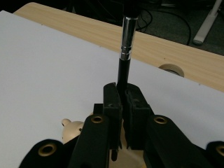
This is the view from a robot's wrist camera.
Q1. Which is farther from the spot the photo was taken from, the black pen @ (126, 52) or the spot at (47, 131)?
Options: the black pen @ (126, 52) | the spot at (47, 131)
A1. the spot at (47, 131)

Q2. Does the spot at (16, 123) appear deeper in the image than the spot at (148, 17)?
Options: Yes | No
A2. No

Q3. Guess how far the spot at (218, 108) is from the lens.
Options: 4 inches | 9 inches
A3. 9 inches

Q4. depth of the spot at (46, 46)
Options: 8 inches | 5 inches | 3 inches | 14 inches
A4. 14 inches

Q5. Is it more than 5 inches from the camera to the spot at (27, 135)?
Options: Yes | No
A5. Yes

